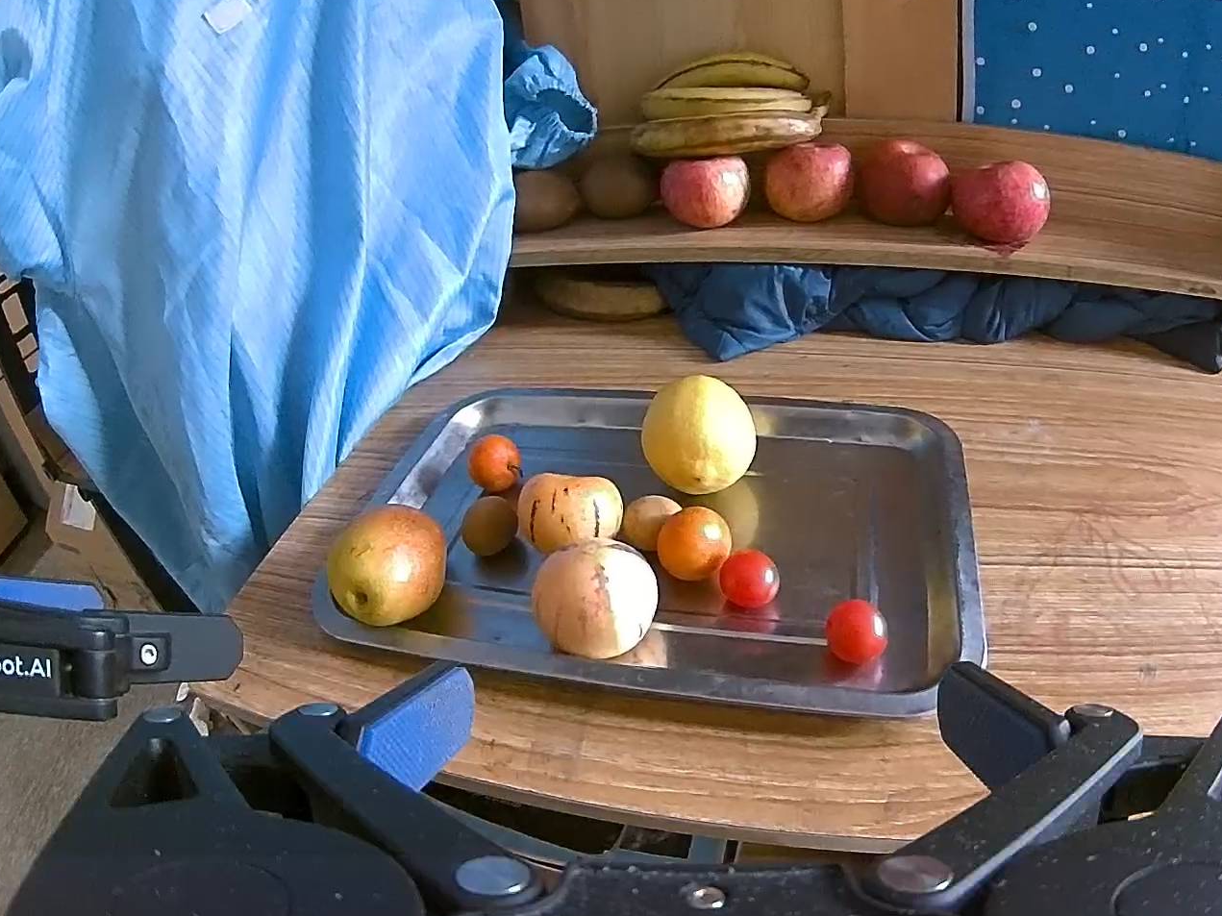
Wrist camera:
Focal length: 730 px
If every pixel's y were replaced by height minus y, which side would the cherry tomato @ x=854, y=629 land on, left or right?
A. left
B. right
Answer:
B
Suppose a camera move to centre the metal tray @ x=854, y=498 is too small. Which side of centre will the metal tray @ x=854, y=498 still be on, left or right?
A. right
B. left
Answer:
A
